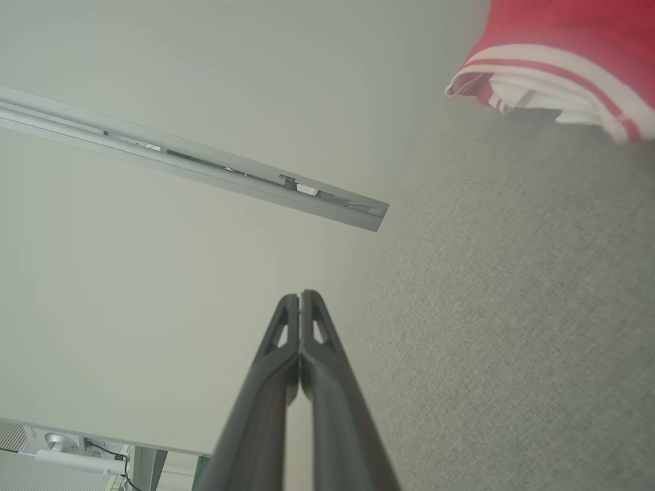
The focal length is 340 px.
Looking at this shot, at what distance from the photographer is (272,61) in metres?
0.612

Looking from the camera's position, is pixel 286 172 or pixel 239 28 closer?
pixel 239 28

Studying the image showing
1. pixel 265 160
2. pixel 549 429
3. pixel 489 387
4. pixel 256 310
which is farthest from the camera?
pixel 256 310

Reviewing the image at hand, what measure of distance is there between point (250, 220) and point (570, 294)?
2.105 ft

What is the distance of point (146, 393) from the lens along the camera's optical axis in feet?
3.059

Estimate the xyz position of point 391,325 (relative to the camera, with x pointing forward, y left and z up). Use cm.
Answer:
(32.7, -6.1, -7.6)

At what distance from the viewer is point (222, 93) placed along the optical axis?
2.061ft

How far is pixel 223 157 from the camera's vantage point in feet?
2.236

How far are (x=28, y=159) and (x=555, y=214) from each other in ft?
2.938

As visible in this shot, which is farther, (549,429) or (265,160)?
(265,160)

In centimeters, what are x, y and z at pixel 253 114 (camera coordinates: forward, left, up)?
(65.0, 14.5, 25.9)

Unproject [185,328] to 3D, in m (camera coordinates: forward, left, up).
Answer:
(0.847, 0.367, -0.215)

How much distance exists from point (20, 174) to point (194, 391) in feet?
2.290

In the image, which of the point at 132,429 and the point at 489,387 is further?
the point at 132,429

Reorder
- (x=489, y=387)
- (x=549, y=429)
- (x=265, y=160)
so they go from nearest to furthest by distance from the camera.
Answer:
(x=549, y=429), (x=489, y=387), (x=265, y=160)

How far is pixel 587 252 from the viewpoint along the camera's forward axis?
0.562ft

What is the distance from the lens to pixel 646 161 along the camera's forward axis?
0.515 feet

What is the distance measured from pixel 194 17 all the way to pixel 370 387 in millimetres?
656

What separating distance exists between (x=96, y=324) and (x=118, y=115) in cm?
54.1

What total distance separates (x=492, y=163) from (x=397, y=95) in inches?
17.88

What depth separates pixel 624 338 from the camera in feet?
0.480

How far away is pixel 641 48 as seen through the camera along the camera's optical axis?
0.149 metres

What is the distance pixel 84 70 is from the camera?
1.929 feet
